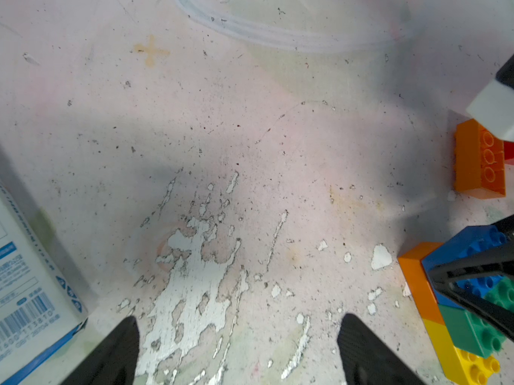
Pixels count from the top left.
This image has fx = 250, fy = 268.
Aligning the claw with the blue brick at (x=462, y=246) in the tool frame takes 0.160 m right and 0.037 m down.
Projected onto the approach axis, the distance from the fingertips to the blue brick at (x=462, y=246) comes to 0.078 m.
